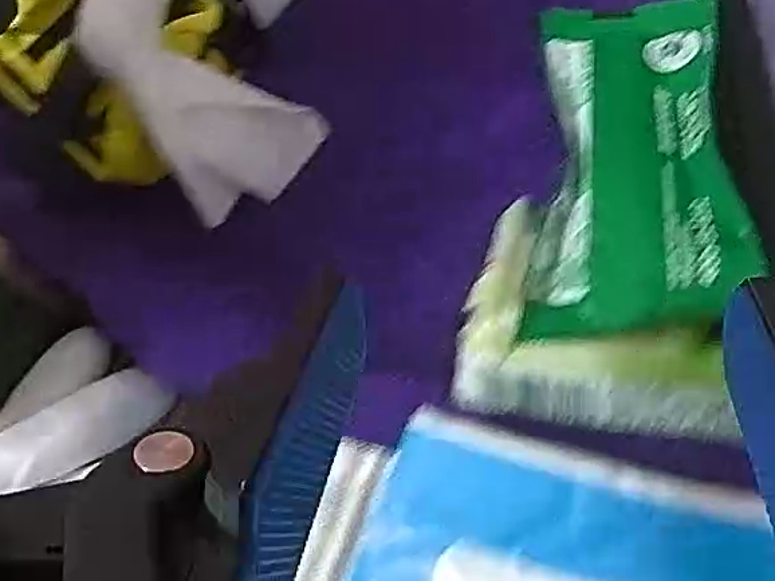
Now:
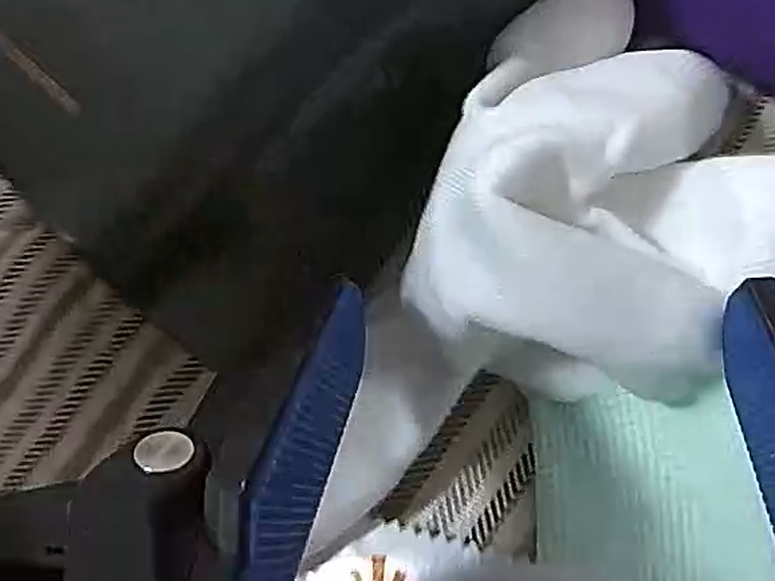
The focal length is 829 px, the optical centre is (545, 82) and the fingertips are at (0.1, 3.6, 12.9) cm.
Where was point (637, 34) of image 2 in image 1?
[111, 361]
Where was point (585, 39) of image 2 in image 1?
[52, 387]
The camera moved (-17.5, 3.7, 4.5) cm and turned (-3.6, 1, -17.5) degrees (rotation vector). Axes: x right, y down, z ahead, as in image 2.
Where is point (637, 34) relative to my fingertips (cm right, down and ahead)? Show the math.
In image 1: (111, 361)
Lens distortion: too large to triangulate
Depth ≈ 17.9 cm
Right of the camera = (x - centre x) * depth / focal length = (637 - 545) * 17.9 / 829 = 2.0 cm
Down from the camera = (y - centre y) * depth / focal length = (34 - 82) * 17.9 / 829 = -1.0 cm
Offset = (right, down, depth) - fingertips = (2.0, -1.0, 17.9) - (0.1, 3.6, 12.9) = (1.9, -4.6, 5.0) cm
Between the fingers? no
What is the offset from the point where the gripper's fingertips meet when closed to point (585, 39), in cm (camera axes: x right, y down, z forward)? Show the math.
In image 1: (52, 387)
Lens distortion: too large to triangulate
Depth ≈ 15.8 cm
Right of the camera = (x - centre x) * depth / focal length = (585 - 545) * 15.8 / 829 = 0.8 cm
Down from the camera = (y - centre y) * depth / focal length = (39 - 82) * 15.8 / 829 = -0.8 cm
Offset = (right, down, depth) - fingertips = (0.8, -0.8, 15.8) - (0.1, 3.6, 12.9) = (0.7, -4.4, 2.9) cm
Between the fingers? no
